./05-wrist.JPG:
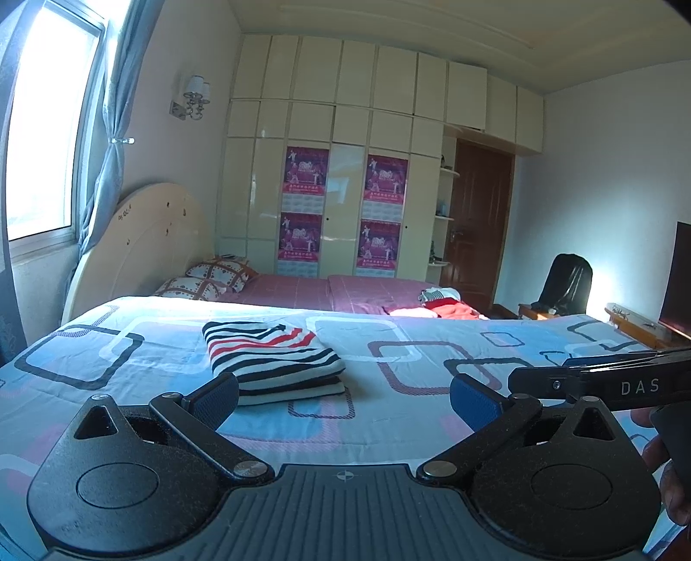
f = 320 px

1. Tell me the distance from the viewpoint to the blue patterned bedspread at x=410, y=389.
It's about 0.58 m away.
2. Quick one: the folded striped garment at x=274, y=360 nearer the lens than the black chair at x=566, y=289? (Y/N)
Y
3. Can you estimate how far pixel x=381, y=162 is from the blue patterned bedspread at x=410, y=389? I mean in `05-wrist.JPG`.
Close to 2.67 m.
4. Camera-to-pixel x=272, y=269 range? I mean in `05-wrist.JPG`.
The depth is 3.01 m.
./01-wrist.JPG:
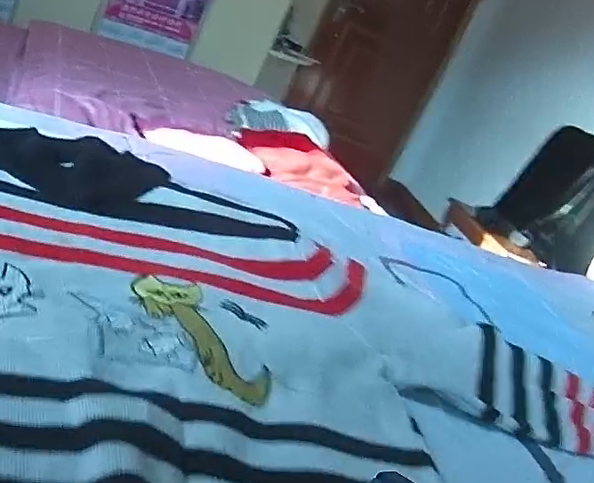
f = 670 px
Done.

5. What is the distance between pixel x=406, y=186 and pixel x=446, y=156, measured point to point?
Somewhere around 0.35 m.
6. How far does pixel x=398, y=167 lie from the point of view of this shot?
Roughly 3.97 m.
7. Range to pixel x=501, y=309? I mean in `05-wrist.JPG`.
Close to 3.74 m.
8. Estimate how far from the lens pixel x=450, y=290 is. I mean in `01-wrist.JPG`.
I'd say 0.68 m.
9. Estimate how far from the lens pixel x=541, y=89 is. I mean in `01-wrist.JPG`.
Around 3.17 m.
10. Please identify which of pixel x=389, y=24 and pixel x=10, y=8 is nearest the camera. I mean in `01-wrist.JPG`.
It looks like pixel x=10, y=8 is nearer.
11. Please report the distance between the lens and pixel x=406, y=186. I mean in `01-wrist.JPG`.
3.94 m.
